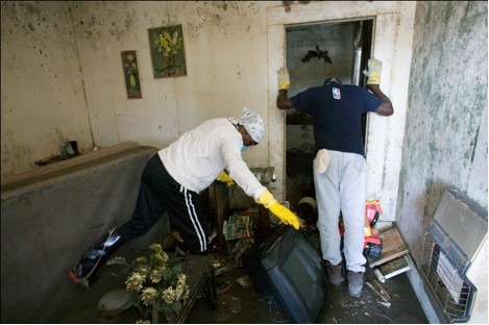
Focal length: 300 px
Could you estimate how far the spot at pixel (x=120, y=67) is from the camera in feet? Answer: about 10 feet
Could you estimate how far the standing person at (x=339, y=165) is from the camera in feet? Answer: about 7 feet
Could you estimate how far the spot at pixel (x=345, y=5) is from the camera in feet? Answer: about 8 feet
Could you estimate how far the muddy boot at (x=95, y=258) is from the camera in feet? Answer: about 6 feet
